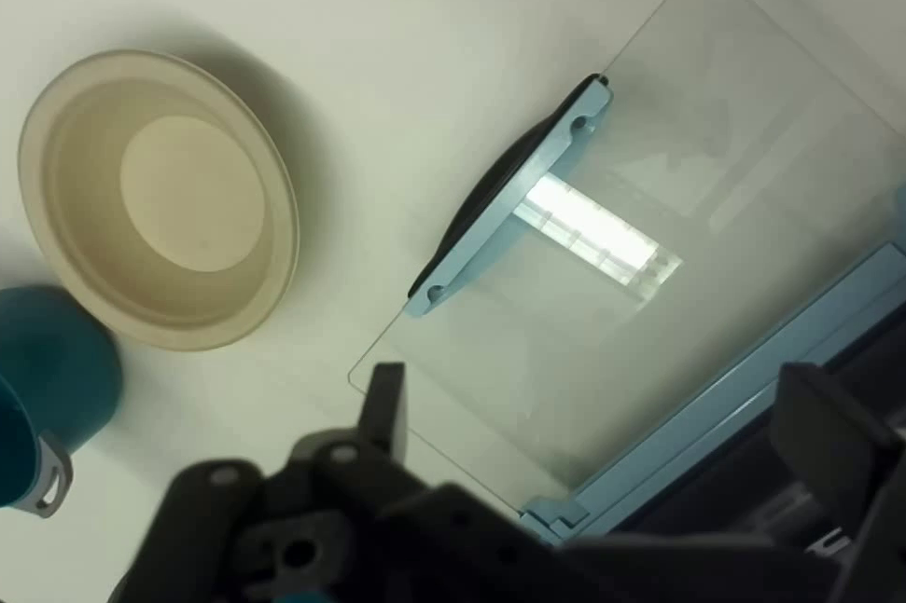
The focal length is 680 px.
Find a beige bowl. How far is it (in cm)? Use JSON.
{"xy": [192, 193], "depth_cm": 38.7}
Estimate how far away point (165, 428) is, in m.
0.458
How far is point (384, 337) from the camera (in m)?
0.395
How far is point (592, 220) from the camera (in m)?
0.343
